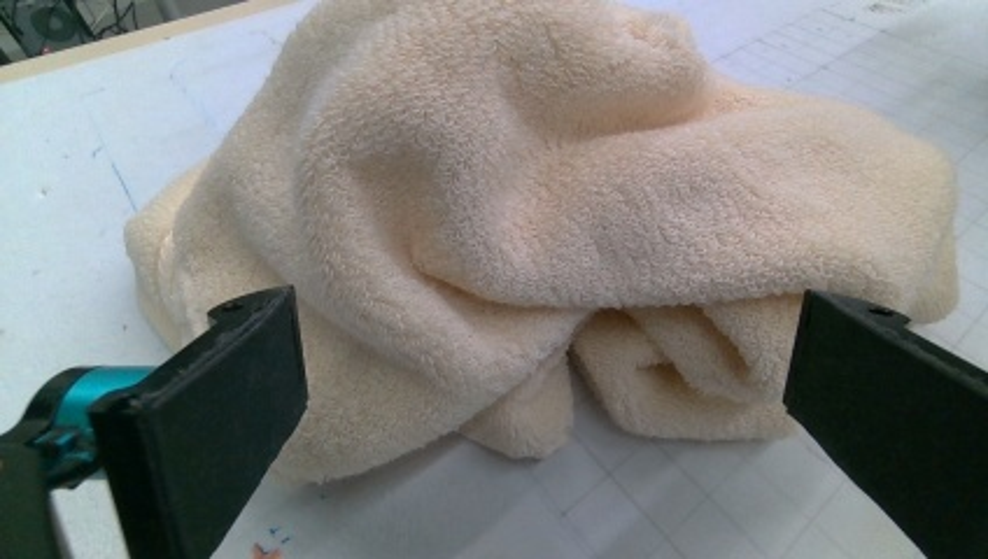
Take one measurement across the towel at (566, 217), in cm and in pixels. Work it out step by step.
Physical size: about 27.2 cm
Opposite edges: (132, 259), (951, 181)
Apparent size = sqrt((951 - 132)^2 + (259 - 181)^2) = 823 px
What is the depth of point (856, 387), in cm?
7.7
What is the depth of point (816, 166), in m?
0.142
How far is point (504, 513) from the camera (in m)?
0.157
